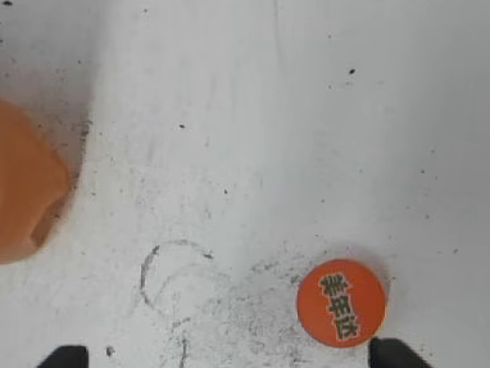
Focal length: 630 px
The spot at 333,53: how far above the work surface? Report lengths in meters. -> Measured up from the work surface, the spot at 333,53 is at 0.000m.
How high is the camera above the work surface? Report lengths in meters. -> The camera is 0.219m above the work surface.
